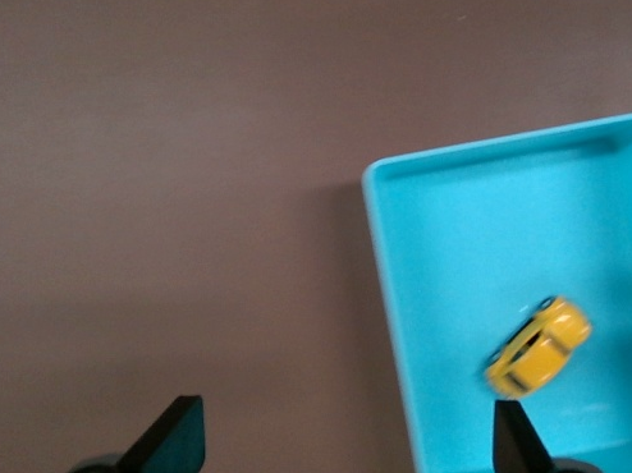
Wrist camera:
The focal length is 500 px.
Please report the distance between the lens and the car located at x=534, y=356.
0.430 meters.

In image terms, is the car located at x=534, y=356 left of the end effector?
No.

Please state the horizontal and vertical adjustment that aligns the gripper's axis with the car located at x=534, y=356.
Right: 0.142 meters; down: 0.080 meters.

